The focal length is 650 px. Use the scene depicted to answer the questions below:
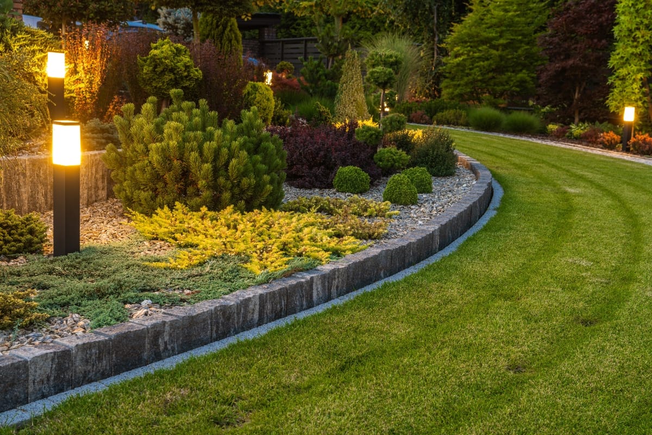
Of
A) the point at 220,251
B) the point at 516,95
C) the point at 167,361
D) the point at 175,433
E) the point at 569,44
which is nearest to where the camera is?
the point at 175,433

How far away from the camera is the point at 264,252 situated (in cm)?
492

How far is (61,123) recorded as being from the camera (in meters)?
4.68

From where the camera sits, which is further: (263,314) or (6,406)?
(263,314)

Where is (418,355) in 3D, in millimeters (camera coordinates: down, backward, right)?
(771, -3668, 516)

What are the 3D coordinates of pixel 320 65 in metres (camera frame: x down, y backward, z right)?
(-4.58, -19.77, -0.17)

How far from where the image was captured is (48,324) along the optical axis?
3.53 m

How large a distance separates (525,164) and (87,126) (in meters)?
7.94

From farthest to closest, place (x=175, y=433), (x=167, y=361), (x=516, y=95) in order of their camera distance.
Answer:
(x=516, y=95) → (x=167, y=361) → (x=175, y=433)

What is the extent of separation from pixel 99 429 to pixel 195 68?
7526 mm

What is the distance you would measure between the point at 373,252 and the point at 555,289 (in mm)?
1399

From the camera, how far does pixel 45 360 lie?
304 cm

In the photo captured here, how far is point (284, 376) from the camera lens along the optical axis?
3.35 meters

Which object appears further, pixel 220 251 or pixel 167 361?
pixel 220 251

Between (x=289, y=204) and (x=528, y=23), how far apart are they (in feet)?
65.0

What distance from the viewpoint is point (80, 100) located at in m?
8.38

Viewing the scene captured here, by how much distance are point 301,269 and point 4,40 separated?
5467 mm

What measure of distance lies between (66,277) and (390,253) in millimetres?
2423

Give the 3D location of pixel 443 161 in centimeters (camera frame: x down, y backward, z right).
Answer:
(-84, -983, 176)

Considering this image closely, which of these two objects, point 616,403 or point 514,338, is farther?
point 514,338

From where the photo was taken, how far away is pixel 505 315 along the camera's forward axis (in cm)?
435

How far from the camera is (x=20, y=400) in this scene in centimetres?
297

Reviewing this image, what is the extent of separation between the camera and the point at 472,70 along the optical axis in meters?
22.8
